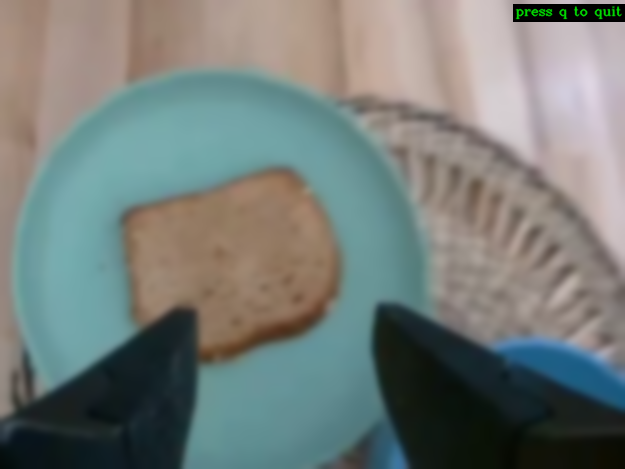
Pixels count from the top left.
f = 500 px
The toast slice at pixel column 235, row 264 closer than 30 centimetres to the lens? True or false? True.
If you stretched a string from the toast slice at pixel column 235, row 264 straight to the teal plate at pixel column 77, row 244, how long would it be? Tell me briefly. Somewhere around 7.4 centimetres.
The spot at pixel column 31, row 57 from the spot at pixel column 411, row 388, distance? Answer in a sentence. My estimate is 26.3 centimetres.
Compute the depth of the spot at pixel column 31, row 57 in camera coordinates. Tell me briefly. About 25.2 centimetres from the camera.
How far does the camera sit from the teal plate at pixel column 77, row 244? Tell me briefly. About 21.5 centimetres from the camera.
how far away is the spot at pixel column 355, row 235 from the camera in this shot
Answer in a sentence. The camera is 27.3 centimetres from the spot at pixel column 355, row 235.
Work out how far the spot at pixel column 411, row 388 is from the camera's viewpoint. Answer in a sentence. The depth is 9.3 centimetres.
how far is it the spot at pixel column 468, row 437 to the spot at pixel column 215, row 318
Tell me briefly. 17.0 centimetres
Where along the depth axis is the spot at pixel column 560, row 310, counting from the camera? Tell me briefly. Roughly 33.4 centimetres from the viewpoint.
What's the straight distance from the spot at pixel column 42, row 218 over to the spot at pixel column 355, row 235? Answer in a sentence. They're about 15.5 centimetres apart.
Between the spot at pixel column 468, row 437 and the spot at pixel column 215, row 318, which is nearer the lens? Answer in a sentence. The spot at pixel column 468, row 437 is in front.
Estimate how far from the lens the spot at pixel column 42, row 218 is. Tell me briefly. Roughly 20.7 centimetres.
